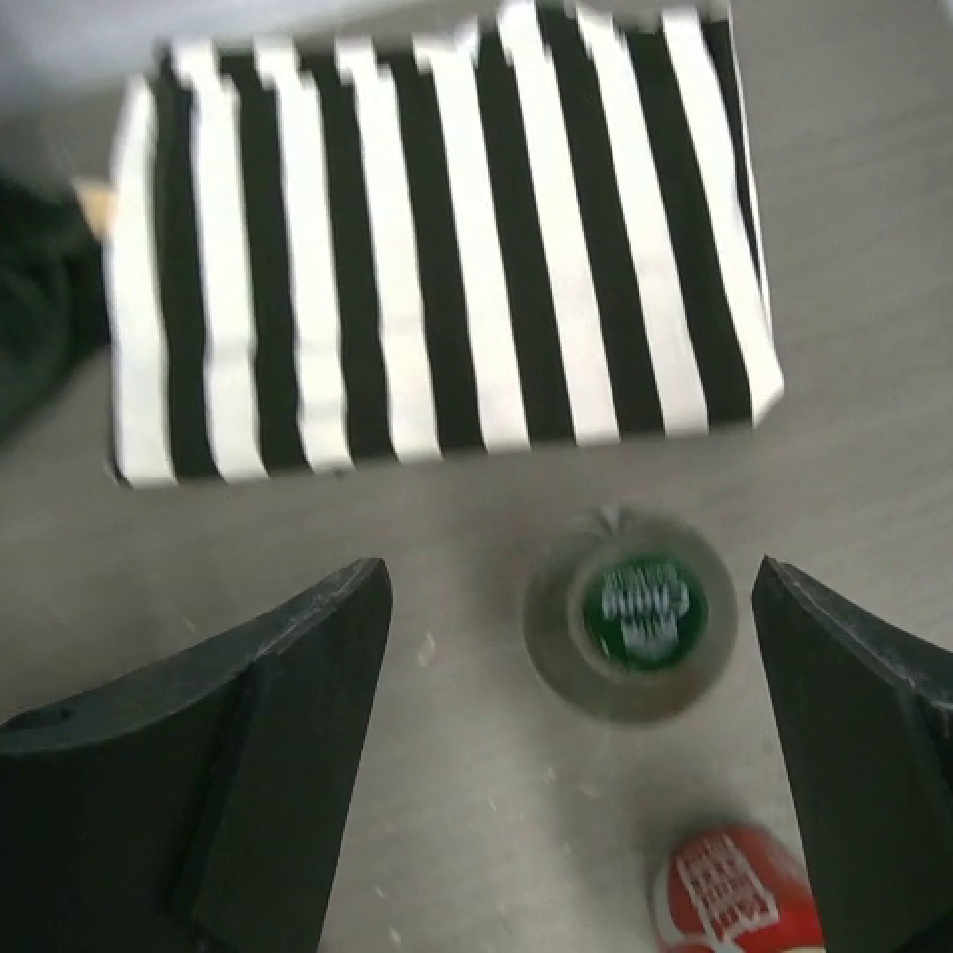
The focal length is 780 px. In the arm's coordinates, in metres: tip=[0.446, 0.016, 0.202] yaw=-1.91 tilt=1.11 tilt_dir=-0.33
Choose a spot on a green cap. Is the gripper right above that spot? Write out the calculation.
Green cap: at (628, 612)
Where the gripper would land: (571, 589)
Offset right in the picture ~ 0.012 m
Offset up in the picture ~ -0.004 m
Picture right, in the arm's axes = (cos(yaw), sin(yaw)) = (cos(-1.91), sin(-1.91)) = (-0.333, -0.943)
Picture up, in the arm's axes = (-sin(yaw), cos(yaw)) = (0.943, -0.333)
Move = offset right * picture right + offset up * picture up = 0.012 * (-0.333, -0.943) + (-0.004) * (0.943, -0.333) = (-0.008, -0.010) m
New position = tip + move = (0.446, 0.016) + (-0.008, -0.010) = (0.438, 0.006) m
Distance to move = sqrt((-0.008)**2 + (-0.010)**2) = 0.013 m
Lined up (within 0.02 m)? 0.013 < 0.02, so yes
